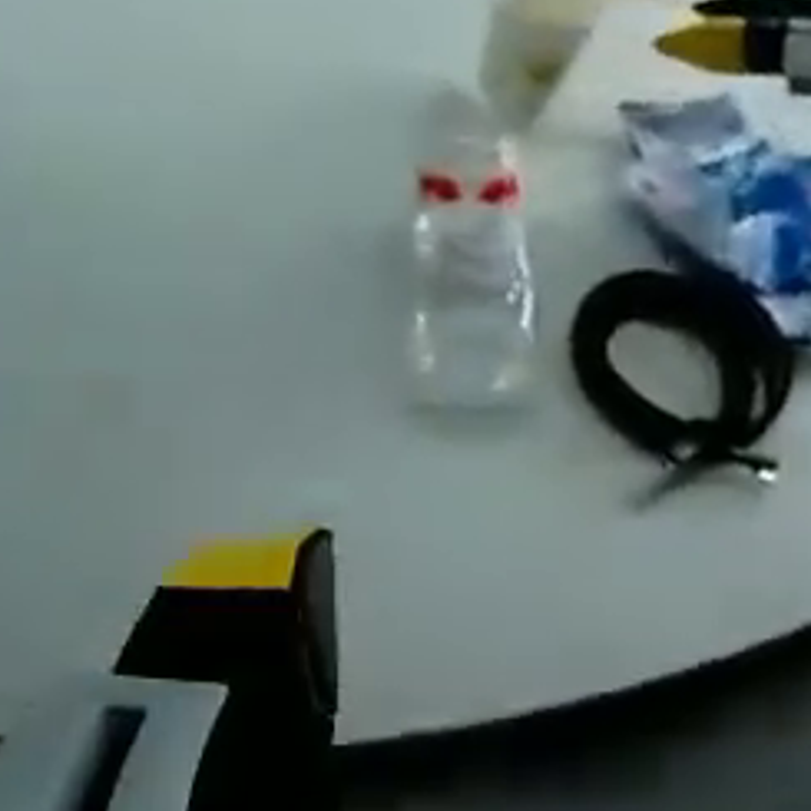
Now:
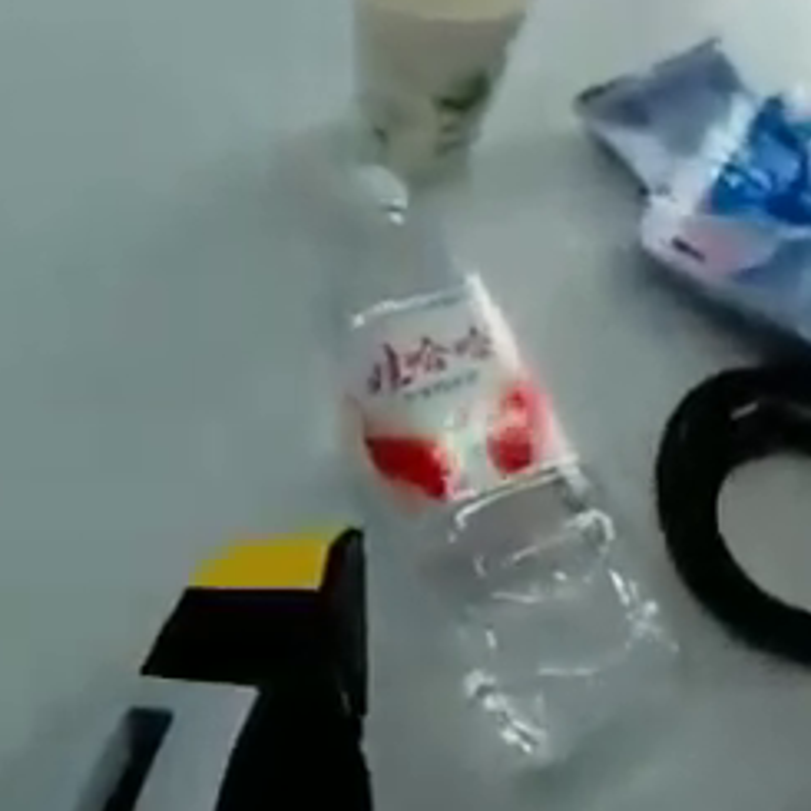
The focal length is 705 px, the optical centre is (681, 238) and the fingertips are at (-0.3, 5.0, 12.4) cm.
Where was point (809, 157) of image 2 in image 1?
[757, 163]
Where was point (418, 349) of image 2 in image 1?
[453, 178]
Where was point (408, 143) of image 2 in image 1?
[502, 96]
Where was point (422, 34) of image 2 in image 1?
[527, 29]
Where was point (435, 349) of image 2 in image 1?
[464, 181]
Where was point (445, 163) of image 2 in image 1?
[522, 115]
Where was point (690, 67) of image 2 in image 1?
[711, 111]
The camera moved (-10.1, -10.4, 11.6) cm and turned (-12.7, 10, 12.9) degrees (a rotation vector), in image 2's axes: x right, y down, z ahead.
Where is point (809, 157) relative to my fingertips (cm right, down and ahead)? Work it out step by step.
Match in image 1: (757, 163)
Lens distortion: small
Corrected for the turn = (757, 163) rotated by (12.7, -10, -12.9) degrees = (597, -2)
Shift in x = 597 - 809 = -212 px
Pixels from centre = 597 - 681 = -84 px
Depth = (focal length · move right - pixels from centre · move ahead) / shift = (705 · (-10.1) - (-84) · 11.6) / (-212) = (-7120.5 - (-974.4)) / (-212) = -6146.1 / (-212) = 29.0 cm
Right of the camera = (x - centre x) · depth / focal length = (809 - 681) · 29.0 / 705 = 5.3 cm
Down from the camera = (y - centre y) · depth / focal length = (157 - 238) · 29.0 / 705 = -3.3 cm
From the fingertips = (right, down, depth) - fingertips = (5.3, -3.3, 29.0) - (-0.3, 5.0, 12.4) = (5.6, -8.3, 16.6) cm
Between the fingers? no
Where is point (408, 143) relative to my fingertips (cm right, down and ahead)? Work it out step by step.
Match in image 1: (502, 96)
Lens distortion: noticeable, but triangulation still works here
Corrected for the turn = (502, 96) rotated by (12.7, -10, -12.9) degrees = (295, -26)
Shift in y = -26 - 143 = -169 px
Pixels from centre = -26 - 238 = -264 px
Depth = (focal length · move down - pixels from centre · move ahead) / shift = (705 · (-10.4) - (-264) · 11.6) / (-169) = (-7332 - (-3062.4)) / (-169) = -4269.6 / (-169) = 25.3 cm
Right of the camera ≈ -10.4 cm
Down from the camera ≈ -3.6 cm
From the fingertips = (right, down, depth) - fingertips = (-10.4, -3.6, 25.3) - (-0.3, 5.0, 12.4) = (-10.1, -8.6, 12.9) cm
Between the fingers? no
